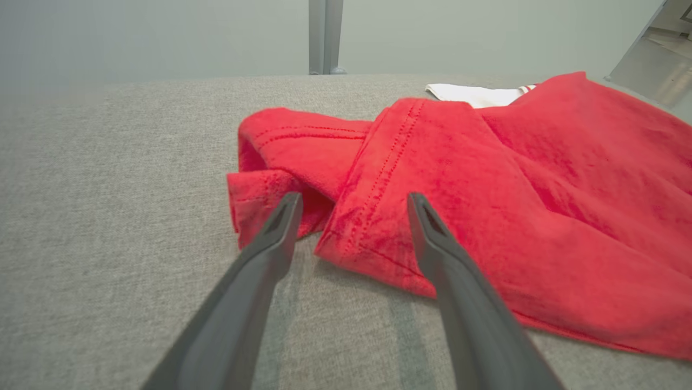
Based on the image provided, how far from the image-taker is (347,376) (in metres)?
0.100

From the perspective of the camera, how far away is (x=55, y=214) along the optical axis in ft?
0.430

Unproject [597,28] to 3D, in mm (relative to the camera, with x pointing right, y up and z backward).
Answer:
(720, 453, -708)

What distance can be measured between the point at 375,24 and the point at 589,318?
617 mm

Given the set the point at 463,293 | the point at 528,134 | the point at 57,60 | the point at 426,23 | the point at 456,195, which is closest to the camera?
the point at 463,293

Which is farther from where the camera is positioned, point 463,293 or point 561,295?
point 561,295

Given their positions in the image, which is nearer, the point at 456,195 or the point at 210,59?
the point at 456,195

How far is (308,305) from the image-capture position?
11.5cm

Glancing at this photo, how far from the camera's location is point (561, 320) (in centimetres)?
11.3

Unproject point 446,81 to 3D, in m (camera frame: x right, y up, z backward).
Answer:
(0.132, 0.137, -0.340)

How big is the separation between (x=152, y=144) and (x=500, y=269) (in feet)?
0.719

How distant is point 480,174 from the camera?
130 mm

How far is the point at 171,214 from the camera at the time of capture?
5.46 inches

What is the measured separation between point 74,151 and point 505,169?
261 millimetres

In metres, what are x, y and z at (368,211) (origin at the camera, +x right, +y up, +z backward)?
(0.010, -0.011, -0.115)

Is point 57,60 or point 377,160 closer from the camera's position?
point 377,160

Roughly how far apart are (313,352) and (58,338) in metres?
0.100

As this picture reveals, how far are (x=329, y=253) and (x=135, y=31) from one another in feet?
1.880

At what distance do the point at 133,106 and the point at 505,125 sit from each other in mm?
291

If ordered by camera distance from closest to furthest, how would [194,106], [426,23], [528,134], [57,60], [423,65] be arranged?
[528,134]
[194,106]
[57,60]
[426,23]
[423,65]

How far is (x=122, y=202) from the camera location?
141mm

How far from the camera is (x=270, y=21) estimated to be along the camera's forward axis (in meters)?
0.497

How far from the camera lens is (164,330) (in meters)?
0.102
